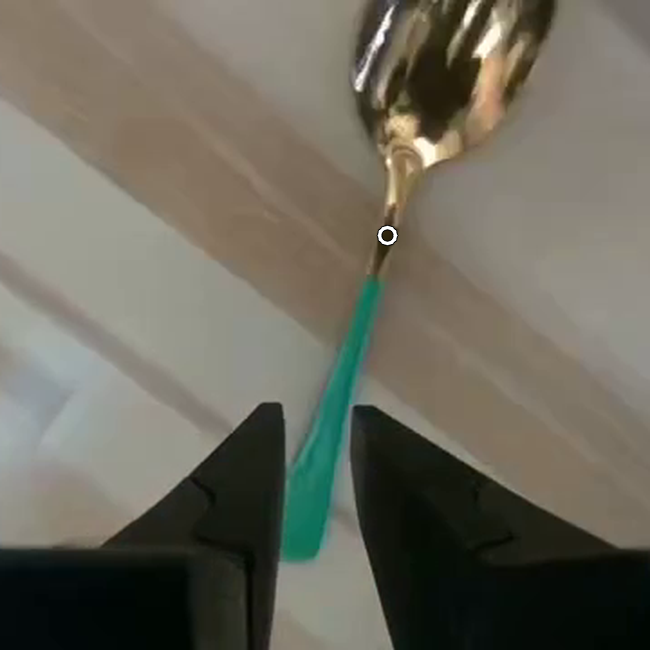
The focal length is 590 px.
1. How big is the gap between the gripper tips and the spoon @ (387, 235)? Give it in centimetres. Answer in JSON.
{"value_cm": 5.0}
